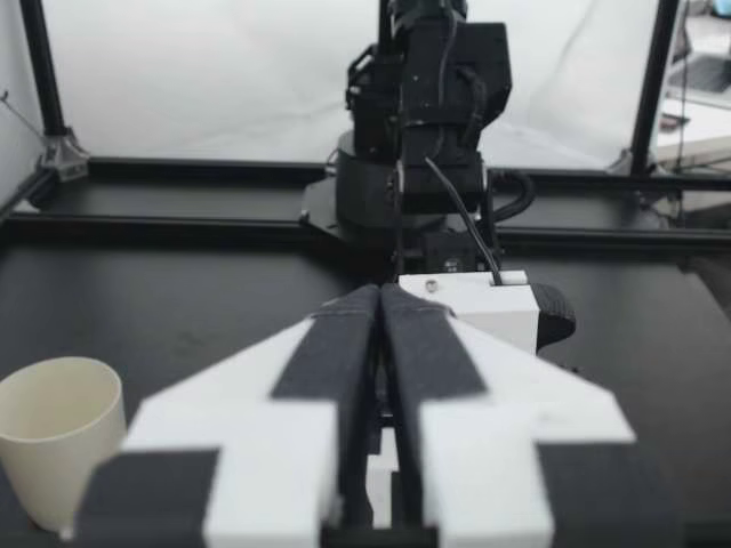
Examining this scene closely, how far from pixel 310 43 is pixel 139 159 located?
0.241 meters

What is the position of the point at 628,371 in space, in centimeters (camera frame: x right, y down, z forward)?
(19.0, 8.1, 57.8)

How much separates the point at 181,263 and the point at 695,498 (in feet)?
1.593

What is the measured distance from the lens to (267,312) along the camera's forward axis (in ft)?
2.084

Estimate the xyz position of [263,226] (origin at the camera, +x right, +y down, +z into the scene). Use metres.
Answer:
(-0.126, -0.043, 0.733)

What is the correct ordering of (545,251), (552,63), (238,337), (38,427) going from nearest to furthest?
(38,427)
(238,337)
(545,251)
(552,63)

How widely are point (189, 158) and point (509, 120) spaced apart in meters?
0.406

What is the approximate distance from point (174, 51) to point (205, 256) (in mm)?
278

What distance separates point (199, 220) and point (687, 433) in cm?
48.7

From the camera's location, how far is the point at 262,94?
0.887 metres

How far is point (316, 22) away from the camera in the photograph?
85.9 centimetres

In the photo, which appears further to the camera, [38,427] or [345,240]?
[345,240]

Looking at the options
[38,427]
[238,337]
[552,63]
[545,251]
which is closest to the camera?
[38,427]

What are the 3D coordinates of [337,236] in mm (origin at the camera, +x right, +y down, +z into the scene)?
(-50, -32, 709)

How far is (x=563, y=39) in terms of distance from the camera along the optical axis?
88.7 centimetres

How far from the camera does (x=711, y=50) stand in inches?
54.02

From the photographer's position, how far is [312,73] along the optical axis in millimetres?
887

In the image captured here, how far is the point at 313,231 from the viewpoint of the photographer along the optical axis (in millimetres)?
730

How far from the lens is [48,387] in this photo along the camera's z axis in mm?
443

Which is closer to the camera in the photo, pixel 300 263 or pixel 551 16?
pixel 300 263

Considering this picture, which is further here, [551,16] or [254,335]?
[551,16]

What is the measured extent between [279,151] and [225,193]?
0.153 metres

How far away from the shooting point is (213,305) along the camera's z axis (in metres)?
0.643
